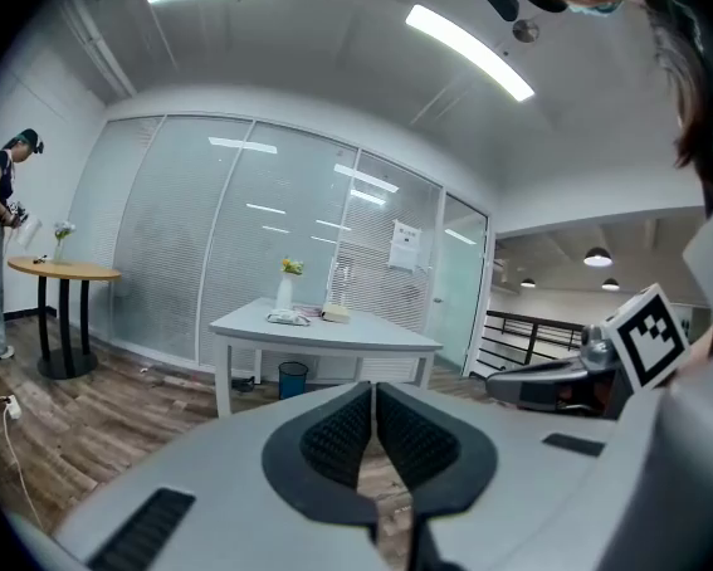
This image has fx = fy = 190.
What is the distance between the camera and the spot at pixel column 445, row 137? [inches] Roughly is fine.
about 83in

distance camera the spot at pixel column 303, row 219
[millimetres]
about 1648mm

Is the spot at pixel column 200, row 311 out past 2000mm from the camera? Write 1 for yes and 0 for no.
0

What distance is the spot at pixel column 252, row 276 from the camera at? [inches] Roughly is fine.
about 61in

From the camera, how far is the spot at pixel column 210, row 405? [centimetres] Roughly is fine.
about 104cm

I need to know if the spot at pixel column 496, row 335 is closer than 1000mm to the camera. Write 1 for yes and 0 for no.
0

